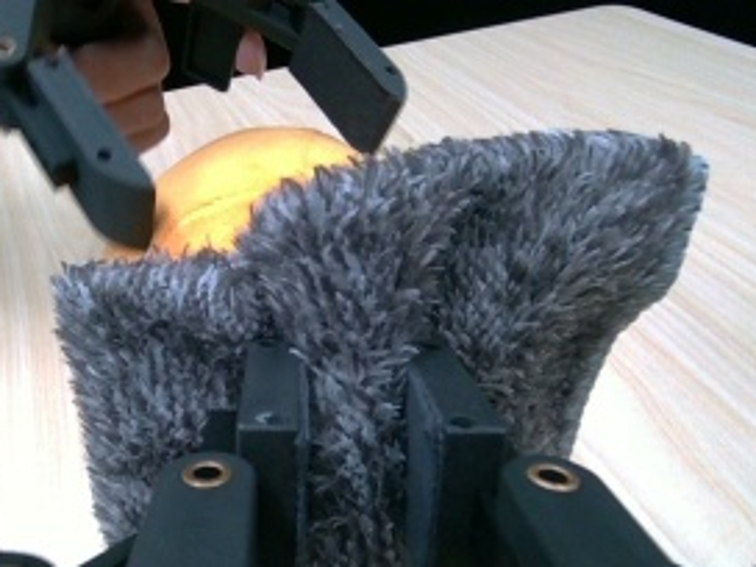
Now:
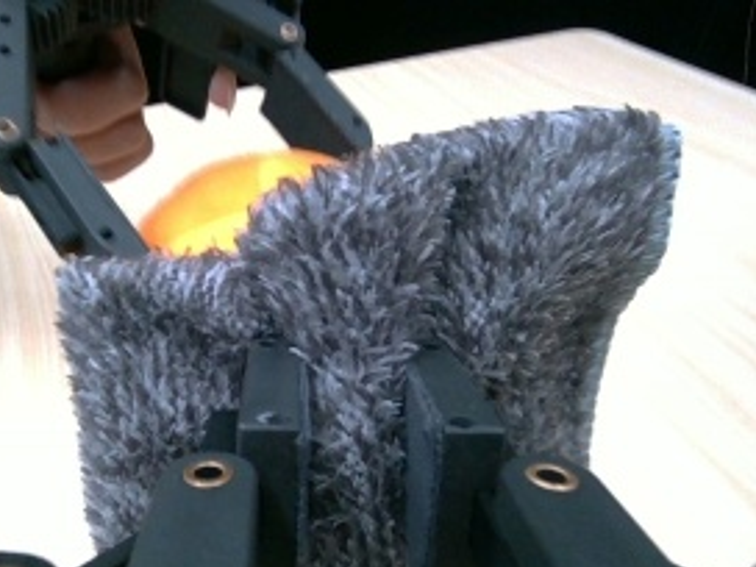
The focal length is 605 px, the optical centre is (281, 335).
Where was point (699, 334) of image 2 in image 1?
[755, 318]
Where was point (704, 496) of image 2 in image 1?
out of view
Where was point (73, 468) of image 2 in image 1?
[81, 466]
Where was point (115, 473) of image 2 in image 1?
[120, 473]
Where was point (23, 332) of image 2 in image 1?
[32, 324]
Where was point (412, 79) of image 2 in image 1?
[433, 59]
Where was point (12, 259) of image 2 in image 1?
[21, 250]
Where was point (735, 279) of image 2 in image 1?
out of view
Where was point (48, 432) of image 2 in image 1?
[58, 428]
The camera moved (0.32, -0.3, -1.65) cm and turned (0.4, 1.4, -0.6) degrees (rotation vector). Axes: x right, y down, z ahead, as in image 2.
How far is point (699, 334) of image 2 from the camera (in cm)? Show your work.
In image 1: (755, 318)
Lens distortion: small
Without the rotation = (755, 318) rotated by (-0.4, -1.4, 0.6) degrees = (732, 327)
Disparity in x = 732 - 699 = 33 px
Pixels from centre = 732 - 281 = 451 px
Depth = (focal length · move right - pixels from centre · move ahead) / disparity = (605 · 0.32 - 451 · (-1.65)) / 33 = (193.6 - (-744.15)) / 33 = 937.75 / 33 = 28.4 cm
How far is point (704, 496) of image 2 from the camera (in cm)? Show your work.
In image 1: out of view, so can't triangulate
Depth by eye ≈ 21.9 cm
